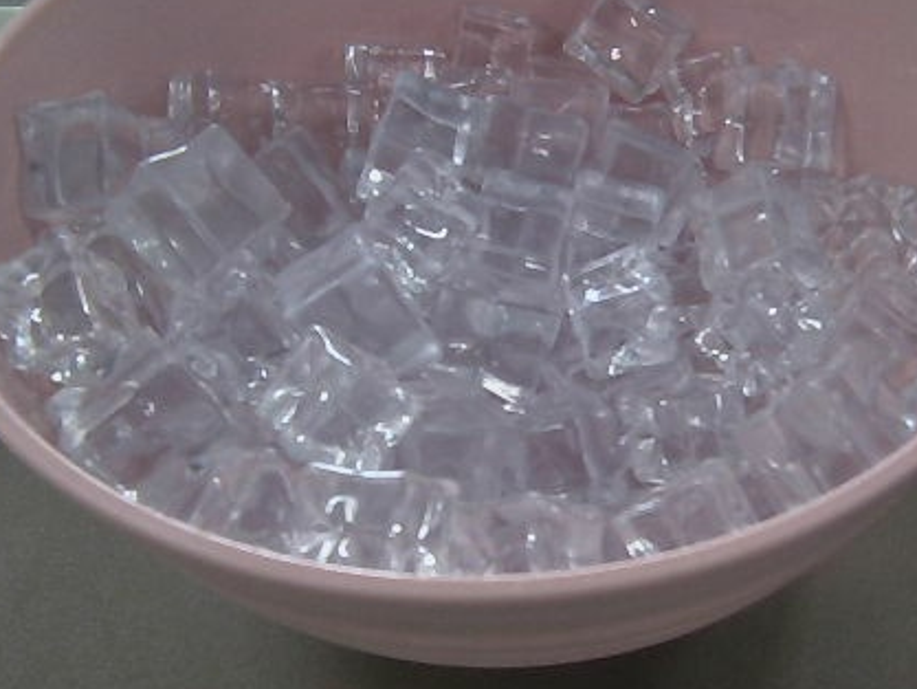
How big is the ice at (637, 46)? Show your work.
True size ≈ 2.5 cm
Endpoints: (588, 11), (667, 68)
Size in the image = sqrt((667 - 588)^2 + (68 - 11)^2) = 97 px
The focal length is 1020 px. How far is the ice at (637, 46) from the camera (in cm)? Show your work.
Depth = focal length * true size / size in the image = 1020 * 2.5 / 97 = 26.3 cm
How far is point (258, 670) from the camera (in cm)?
22.2
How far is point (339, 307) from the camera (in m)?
0.19
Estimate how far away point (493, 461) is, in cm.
18.4
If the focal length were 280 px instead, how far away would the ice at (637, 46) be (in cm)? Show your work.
Depth = focal length * true size / size in the image = 280 * 2.5 / 97 = 7.2 cm
